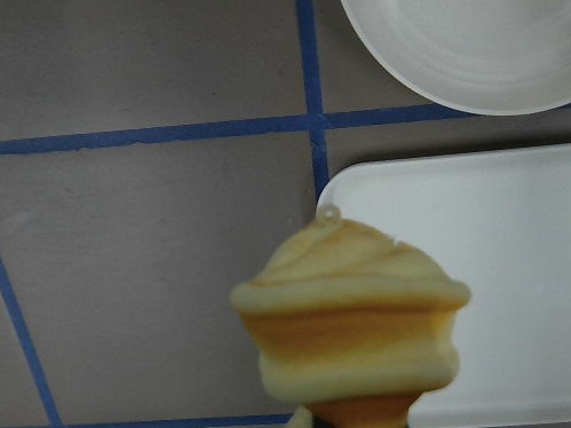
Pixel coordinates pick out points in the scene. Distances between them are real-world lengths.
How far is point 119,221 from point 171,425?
0.182m

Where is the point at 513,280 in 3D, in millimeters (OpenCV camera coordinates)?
(158, 46, 361)

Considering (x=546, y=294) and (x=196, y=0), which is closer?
(x=196, y=0)

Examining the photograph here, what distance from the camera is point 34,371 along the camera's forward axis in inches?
16.80

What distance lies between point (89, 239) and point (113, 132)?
0.081m

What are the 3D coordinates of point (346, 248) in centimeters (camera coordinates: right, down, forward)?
(1.5, 0.9, 13.1)

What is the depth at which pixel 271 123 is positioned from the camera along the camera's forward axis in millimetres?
334

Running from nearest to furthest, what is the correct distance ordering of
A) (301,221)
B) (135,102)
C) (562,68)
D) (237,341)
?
1. (562,68)
2. (135,102)
3. (301,221)
4. (237,341)

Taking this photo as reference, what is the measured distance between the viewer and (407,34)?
0.985 ft

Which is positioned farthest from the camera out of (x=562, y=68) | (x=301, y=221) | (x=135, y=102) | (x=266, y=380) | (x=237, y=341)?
(x=237, y=341)

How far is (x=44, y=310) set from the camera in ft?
1.324

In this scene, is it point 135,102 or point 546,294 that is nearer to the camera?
point 135,102

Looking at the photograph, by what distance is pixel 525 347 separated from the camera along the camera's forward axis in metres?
0.381

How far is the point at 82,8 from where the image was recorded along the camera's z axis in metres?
0.317

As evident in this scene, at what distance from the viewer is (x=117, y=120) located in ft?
1.122

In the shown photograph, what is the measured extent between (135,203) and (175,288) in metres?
0.069

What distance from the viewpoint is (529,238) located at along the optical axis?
0.348 m

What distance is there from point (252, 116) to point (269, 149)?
2.3cm

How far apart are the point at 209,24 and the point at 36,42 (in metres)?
0.106

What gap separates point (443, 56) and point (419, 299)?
221 millimetres

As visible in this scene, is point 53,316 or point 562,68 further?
point 53,316

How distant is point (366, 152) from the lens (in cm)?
33.6

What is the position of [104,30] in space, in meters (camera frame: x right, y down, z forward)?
(-0.106, -0.108, 0.321)
